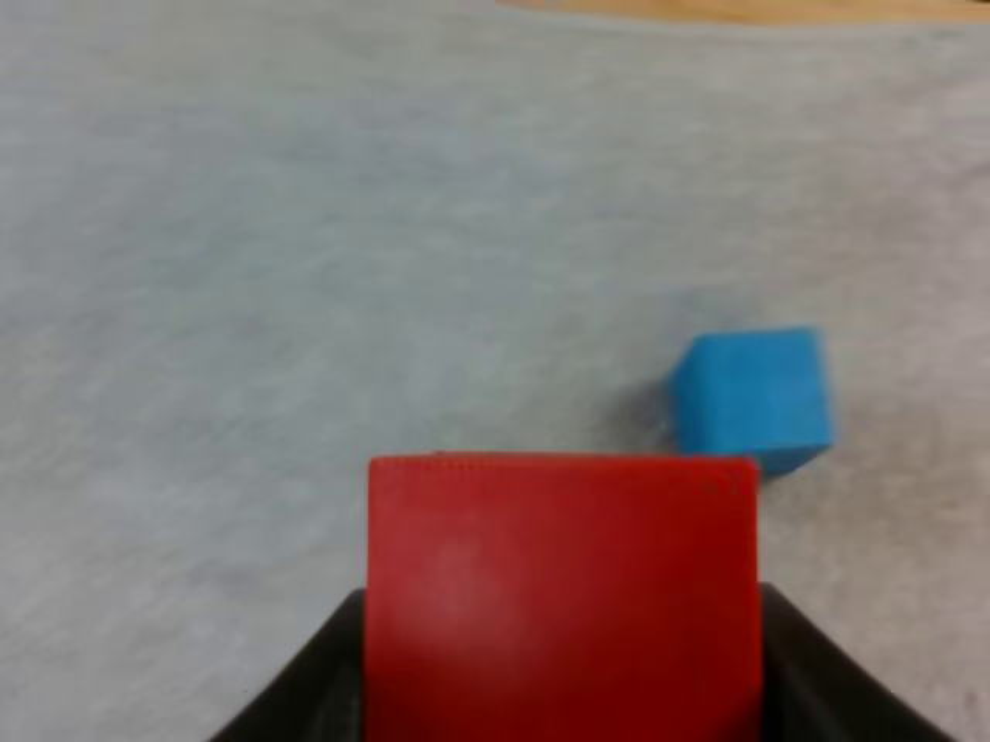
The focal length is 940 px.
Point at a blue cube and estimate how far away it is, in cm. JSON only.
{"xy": [754, 399], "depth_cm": 29.0}
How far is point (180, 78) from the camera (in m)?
0.36
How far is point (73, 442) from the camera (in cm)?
31.4
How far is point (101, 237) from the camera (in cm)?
33.6
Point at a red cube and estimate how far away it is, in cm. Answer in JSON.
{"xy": [565, 594], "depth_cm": 9.2}
